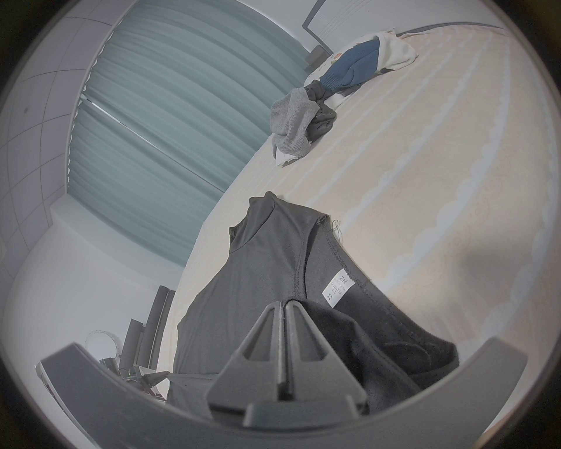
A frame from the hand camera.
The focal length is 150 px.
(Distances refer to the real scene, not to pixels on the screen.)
Tell me how far it is between pixel x=232, y=92 and pixel x=410, y=245.
About 175.5 centimetres
quick check: pixel x=410, y=245 or pixel x=305, y=103 closer to cam?
Pixel x=410, y=245
Does pixel x=405, y=300 appear closer to the camera than pixel x=232, y=92 in this picture?
Yes
Need the closer of pixel x=385, y=160 and pixel x=147, y=238 to the camera.
Pixel x=385, y=160
Give me the depth of pixel x=153, y=228.
About 183.6 centimetres
